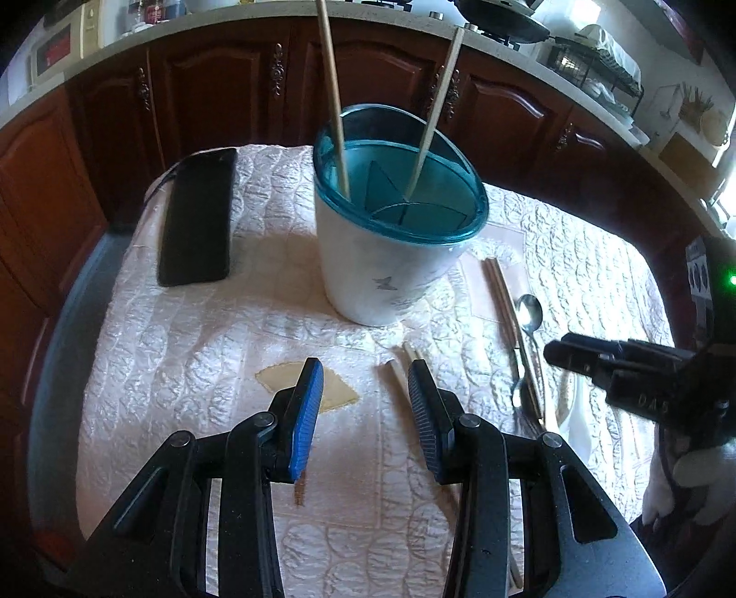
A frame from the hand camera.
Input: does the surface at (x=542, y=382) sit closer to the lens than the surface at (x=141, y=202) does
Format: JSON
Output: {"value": true}
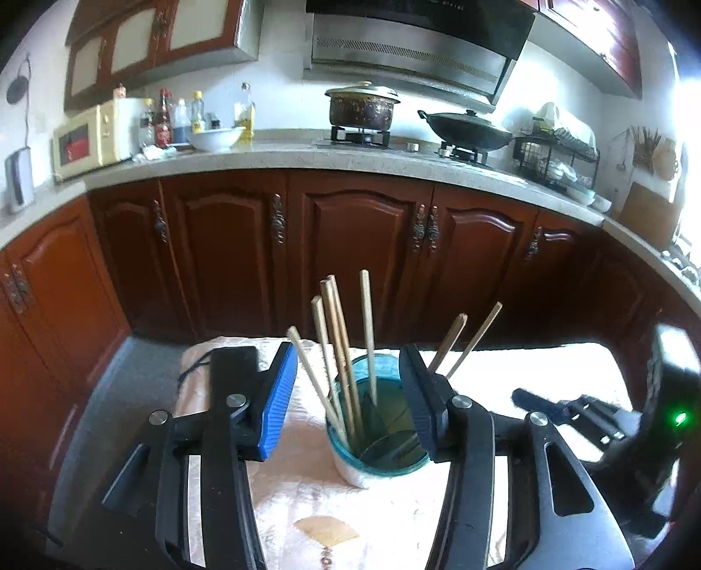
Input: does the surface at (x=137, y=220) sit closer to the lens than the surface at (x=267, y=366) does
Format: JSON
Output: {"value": false}
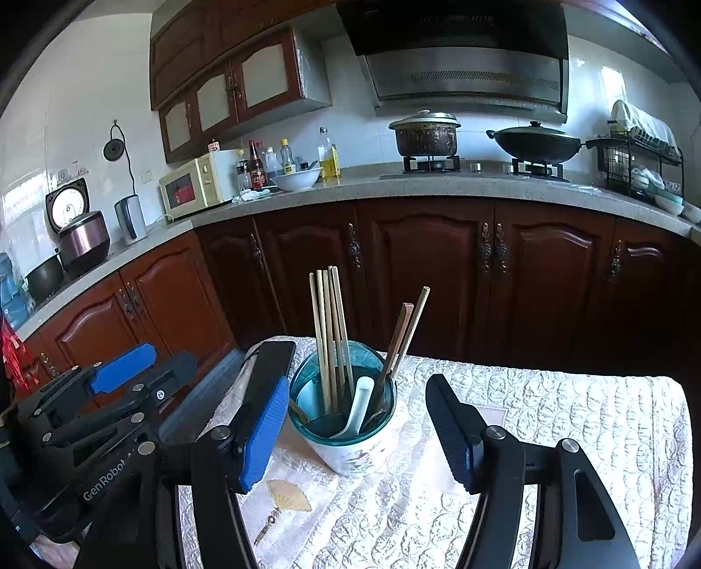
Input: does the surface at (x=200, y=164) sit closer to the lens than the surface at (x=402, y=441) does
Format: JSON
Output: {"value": false}
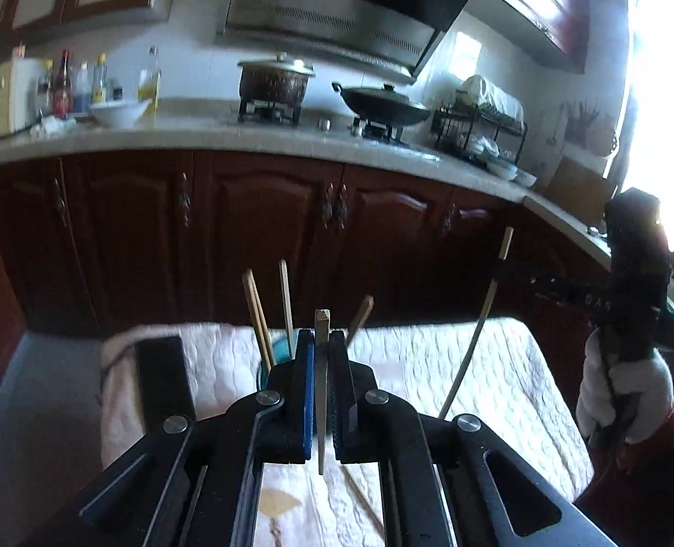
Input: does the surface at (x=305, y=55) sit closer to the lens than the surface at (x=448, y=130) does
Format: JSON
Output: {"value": true}
